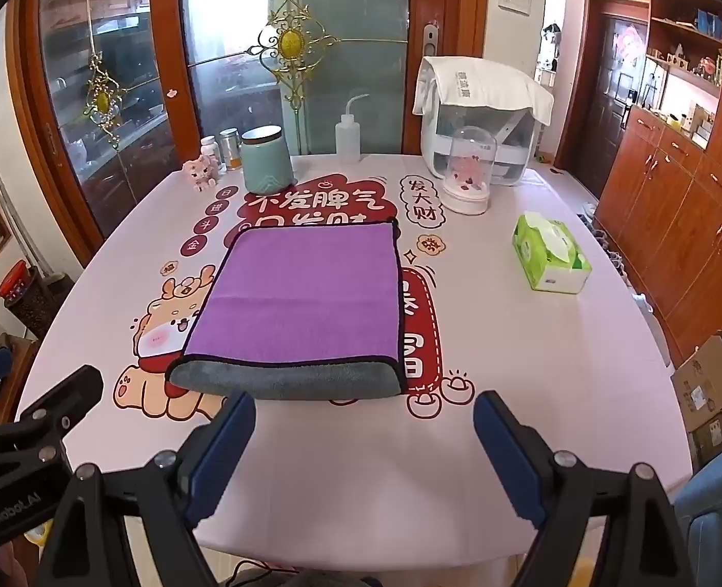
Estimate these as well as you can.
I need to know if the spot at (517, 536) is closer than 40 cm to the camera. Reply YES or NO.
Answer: YES
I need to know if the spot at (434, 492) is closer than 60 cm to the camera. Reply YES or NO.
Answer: YES
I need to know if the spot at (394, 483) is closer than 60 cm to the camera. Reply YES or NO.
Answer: YES
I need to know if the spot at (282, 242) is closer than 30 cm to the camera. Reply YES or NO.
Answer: NO
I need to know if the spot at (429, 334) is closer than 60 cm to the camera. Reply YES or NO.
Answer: YES
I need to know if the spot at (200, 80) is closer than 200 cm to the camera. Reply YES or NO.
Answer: YES
